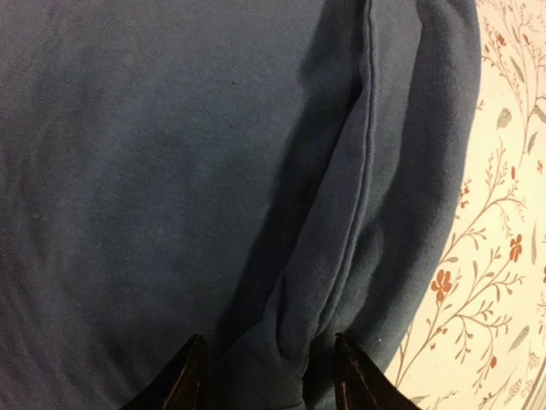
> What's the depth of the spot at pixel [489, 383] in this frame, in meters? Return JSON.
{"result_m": 0.134}
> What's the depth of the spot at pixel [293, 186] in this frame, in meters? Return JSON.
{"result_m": 0.109}
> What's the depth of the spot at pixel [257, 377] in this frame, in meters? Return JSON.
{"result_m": 0.088}
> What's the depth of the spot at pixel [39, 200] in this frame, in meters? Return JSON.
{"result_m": 0.091}
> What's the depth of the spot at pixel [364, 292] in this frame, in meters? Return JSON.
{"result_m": 0.109}
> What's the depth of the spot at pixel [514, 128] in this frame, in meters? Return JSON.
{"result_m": 0.143}
